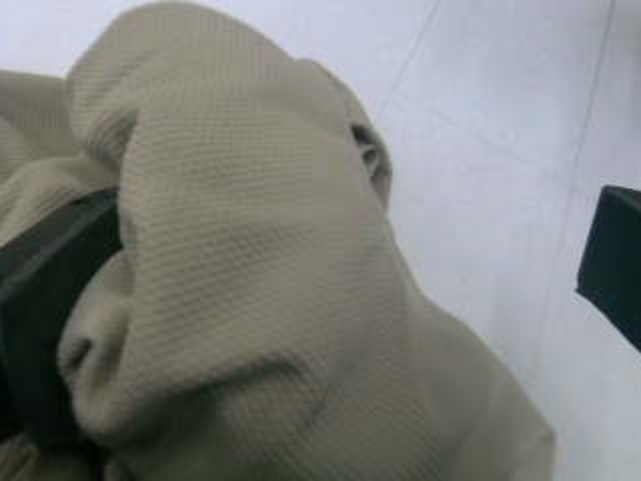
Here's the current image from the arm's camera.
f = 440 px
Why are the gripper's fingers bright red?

They aren't red; they're black.

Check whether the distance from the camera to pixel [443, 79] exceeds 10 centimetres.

yes

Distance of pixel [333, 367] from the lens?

about 5.7 centimetres

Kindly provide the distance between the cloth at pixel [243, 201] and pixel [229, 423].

about 2.9 centimetres

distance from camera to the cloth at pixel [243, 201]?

about 6.0 centimetres

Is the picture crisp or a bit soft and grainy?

A bit soft and grainy.

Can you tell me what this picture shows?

A crumpled, textured beige cloth lies between black gripper fingers, above a pale surface with thin lines.

